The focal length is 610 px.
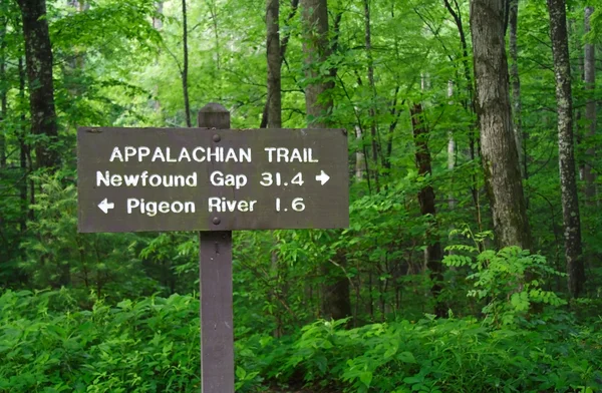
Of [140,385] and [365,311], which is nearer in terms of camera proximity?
[140,385]

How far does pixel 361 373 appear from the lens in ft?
13.9

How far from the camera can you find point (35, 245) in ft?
28.2

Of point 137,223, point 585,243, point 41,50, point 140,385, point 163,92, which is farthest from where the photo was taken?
point 163,92

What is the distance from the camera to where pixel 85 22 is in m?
11.5

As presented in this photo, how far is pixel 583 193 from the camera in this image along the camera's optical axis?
59.6 ft

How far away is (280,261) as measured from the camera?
318 inches

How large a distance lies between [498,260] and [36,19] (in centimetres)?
873

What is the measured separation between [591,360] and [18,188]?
13104mm

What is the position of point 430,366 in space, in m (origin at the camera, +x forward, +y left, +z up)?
(4.39, -0.94, -1.23)

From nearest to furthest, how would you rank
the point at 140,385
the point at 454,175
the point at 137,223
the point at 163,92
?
1. the point at 137,223
2. the point at 140,385
3. the point at 454,175
4. the point at 163,92

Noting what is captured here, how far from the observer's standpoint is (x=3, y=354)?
15.3 ft

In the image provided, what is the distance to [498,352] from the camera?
445 centimetres

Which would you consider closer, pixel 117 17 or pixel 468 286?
pixel 468 286

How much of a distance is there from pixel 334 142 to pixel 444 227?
7.58 metres

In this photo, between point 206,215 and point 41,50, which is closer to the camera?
point 206,215

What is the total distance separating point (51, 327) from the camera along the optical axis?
16.0 feet

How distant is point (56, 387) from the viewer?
4227 mm

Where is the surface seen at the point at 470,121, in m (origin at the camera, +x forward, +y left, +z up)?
(9.77, -2.73, 1.21)

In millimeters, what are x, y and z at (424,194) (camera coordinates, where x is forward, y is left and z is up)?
(10180, -2084, 25)

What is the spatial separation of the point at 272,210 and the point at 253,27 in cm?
1334

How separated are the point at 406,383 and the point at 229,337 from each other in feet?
5.34

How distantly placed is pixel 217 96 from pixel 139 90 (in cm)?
438
